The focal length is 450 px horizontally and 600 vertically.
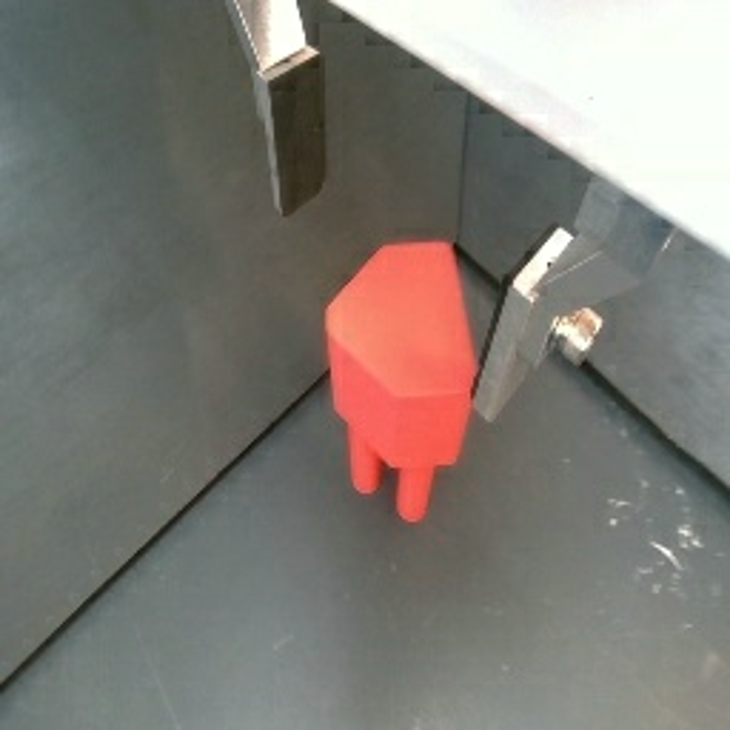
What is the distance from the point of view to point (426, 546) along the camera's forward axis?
224mm

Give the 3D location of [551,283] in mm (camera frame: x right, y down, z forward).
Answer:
(44, -14, 99)

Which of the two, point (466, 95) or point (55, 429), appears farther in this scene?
point (466, 95)

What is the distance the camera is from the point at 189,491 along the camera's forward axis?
22.8cm

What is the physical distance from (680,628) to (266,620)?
0.629 ft

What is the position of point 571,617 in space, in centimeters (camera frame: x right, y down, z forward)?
(10.1, 8.8, 20.7)

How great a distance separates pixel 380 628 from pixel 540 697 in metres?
0.073

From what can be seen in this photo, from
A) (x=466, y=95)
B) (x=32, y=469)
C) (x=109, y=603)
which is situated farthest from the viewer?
(x=466, y=95)

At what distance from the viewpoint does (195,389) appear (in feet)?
0.738

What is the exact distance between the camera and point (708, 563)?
216 millimetres

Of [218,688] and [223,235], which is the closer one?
[218,688]

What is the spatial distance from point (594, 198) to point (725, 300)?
0.189 m

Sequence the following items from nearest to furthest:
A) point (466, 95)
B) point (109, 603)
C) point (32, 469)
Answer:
point (32, 469) → point (109, 603) → point (466, 95)

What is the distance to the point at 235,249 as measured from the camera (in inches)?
9.06

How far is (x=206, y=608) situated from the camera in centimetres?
21.3

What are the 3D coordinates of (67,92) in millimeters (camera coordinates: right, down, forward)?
(-125, -90, 192)

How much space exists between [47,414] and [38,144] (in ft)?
0.287

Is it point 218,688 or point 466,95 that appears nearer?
point 218,688

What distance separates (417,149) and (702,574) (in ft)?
0.756

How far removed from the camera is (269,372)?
0.244 metres

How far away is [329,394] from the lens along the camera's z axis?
0.867 ft

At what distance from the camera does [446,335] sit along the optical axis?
0.154 metres

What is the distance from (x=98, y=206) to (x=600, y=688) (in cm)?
27.5
